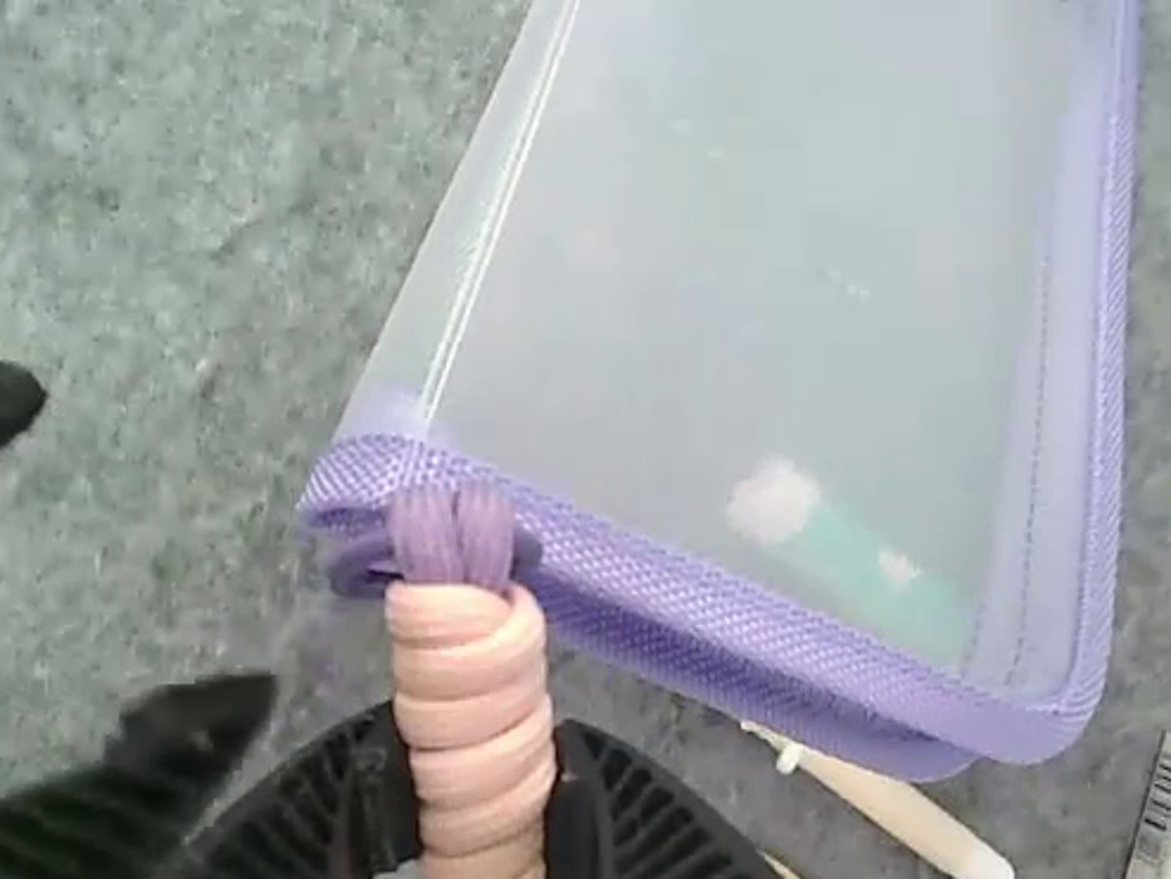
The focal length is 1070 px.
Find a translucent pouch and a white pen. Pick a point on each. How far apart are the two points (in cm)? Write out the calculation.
Translucent pouch: at (799, 312), depth ~ 26.2 cm
White pen: at (894, 820), depth ~ 27.1 cm
Difference across the image ~ 12.8 cm
Depth difference = 27.1 - 26.2 = 0.9 cm
Distance = sqrt(difference across the image**2 + depth difference**2) = sqrt(12.8**2 + 0.9**2) = 12.8 cm
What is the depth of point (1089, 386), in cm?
26.7
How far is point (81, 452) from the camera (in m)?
0.254
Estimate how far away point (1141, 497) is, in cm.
27.3
